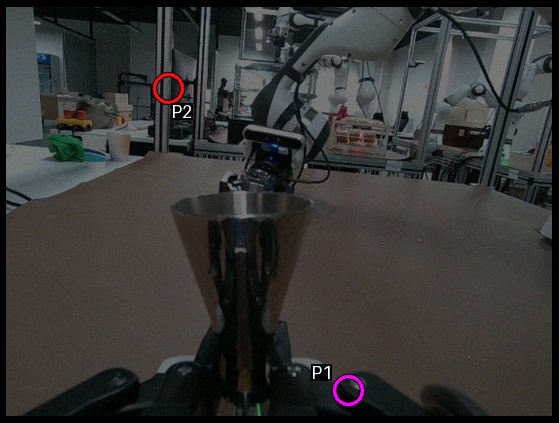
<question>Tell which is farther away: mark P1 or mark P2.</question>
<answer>mark P2</answer>
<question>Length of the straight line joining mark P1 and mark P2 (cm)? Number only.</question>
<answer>128.2</answer>
